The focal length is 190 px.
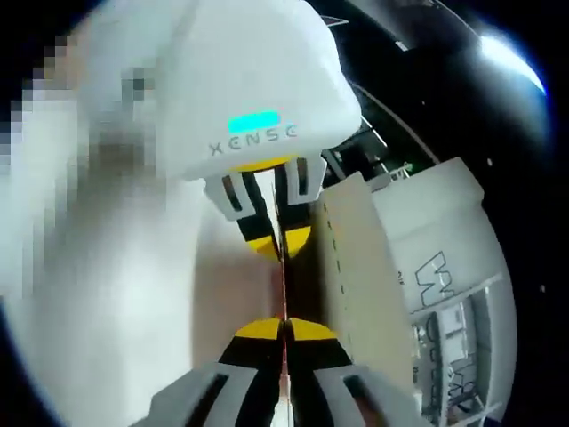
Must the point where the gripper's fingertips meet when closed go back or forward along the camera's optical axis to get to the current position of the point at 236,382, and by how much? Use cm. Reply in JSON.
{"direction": "back", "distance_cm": 8.2}

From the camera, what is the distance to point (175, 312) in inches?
5.54

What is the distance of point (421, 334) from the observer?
3.876ft

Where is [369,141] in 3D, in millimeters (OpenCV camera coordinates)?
(1749, -1851, 3342)

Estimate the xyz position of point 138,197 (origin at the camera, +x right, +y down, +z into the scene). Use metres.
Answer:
(-0.147, -0.033, 0.144)

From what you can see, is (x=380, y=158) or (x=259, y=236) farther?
(x=380, y=158)

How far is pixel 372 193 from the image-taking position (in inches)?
91.32

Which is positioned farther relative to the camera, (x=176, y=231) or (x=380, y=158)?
(x=380, y=158)

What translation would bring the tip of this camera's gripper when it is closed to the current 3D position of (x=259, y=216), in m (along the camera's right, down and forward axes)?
(-0.031, -0.066, 0.010)

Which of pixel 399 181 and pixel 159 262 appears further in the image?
pixel 399 181

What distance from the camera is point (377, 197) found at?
2.26 m

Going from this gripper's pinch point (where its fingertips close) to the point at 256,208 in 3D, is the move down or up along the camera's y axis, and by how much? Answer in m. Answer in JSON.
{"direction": "up", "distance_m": 0.071}

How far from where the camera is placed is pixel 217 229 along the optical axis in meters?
0.23

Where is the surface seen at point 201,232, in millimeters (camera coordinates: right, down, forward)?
(-98, 2, 204)

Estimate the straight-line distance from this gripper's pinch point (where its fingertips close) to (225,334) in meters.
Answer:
0.11

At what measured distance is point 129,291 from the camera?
0.362 ft

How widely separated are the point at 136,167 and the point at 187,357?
199 mm

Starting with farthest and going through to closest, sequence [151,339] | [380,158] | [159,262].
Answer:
1. [380,158]
2. [159,262]
3. [151,339]

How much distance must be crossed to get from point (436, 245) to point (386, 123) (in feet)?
9.52

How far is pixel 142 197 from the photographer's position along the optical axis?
149 millimetres

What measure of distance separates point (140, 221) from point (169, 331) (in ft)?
0.34

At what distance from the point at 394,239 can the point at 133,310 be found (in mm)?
2496

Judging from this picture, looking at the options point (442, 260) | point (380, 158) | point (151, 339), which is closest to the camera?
point (151, 339)

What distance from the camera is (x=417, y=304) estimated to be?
171.4 cm

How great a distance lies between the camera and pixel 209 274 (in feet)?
0.63

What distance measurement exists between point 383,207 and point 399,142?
1889 mm

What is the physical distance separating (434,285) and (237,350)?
247.8 cm
